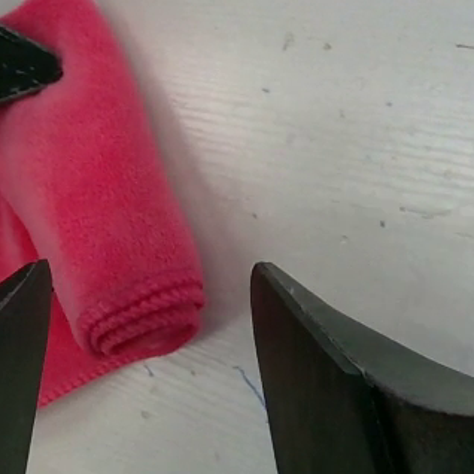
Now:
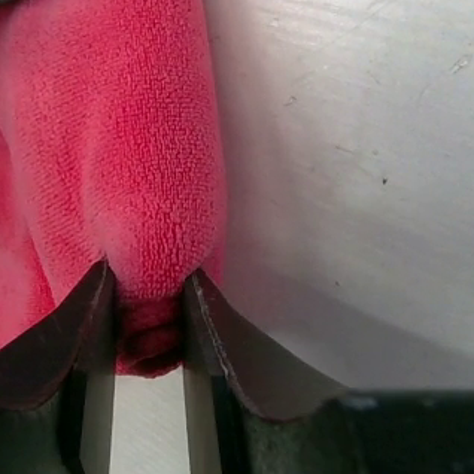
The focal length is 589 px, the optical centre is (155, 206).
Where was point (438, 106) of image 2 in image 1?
[280, 165]
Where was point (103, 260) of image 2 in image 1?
moved
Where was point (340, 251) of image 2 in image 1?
[231, 265]
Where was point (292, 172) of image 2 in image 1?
[195, 216]
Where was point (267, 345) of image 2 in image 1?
on the gripper
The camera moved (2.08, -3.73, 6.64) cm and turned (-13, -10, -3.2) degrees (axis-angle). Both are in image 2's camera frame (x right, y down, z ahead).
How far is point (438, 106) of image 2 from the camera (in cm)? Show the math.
In image 1: (280, 165)
Lens distortion: small
Without the rotation = (280, 165) rotated by (13, 10, 3.2) degrees = (408, 30)
Shift in y = 30 - 106 = -76 px
Pixels from centre = 30 - 206 = -176 px
Depth = (focal length · move down - pixels from centre · move ahead) / shift = (589 · (-3.73) - (-176) · 6.64) / (-76) = (-2196.97 - (-1168.64)) / (-76) = -1028.33 / (-76) = 13.5 cm
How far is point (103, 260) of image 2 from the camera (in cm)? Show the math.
In image 1: it moved, so can't triangulate
Depth ≈ 14.4 cm
